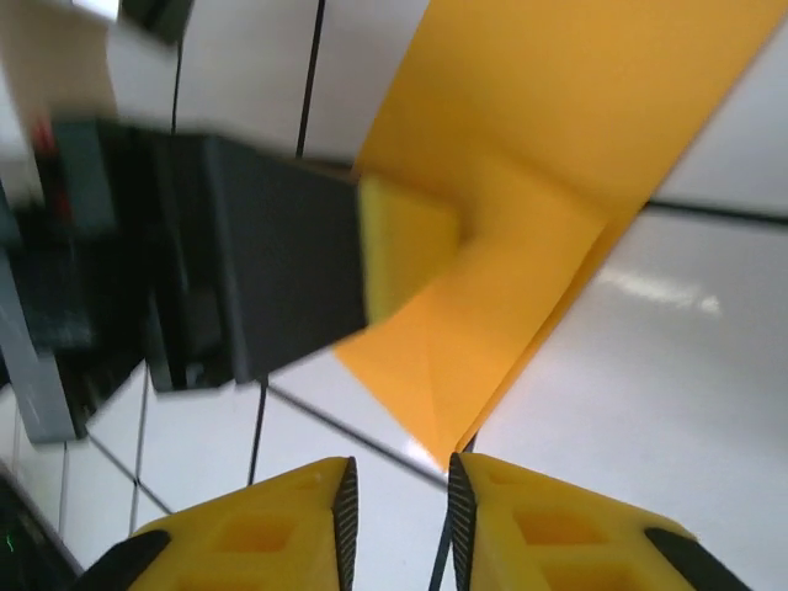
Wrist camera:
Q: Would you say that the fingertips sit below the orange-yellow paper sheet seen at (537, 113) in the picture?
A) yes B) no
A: A
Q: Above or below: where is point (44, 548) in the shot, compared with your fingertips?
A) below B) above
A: A
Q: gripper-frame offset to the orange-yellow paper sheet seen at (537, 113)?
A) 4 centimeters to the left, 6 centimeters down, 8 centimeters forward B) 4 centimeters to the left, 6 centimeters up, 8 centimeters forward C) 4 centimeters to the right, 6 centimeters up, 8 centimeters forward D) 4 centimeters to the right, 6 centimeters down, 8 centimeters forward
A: C
